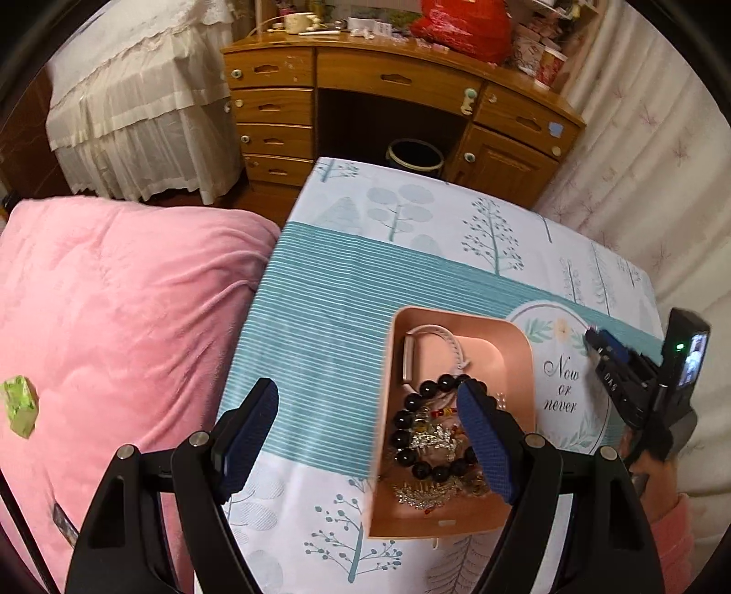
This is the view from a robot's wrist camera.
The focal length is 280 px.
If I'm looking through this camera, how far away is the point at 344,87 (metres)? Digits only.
0.658
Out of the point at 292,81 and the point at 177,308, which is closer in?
point at 177,308
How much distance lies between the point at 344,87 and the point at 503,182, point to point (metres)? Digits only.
0.616
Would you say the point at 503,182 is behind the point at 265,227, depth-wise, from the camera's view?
Yep
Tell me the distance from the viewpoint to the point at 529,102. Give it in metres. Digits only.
0.537
